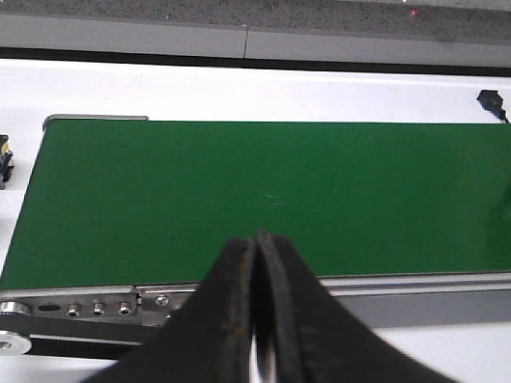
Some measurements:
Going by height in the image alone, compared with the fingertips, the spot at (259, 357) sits lower.
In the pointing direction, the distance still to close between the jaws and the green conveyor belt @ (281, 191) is 220 mm.
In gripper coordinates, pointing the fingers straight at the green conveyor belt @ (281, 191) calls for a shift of 24 mm to the right and 71 mm down.
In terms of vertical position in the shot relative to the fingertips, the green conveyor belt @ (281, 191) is further up.
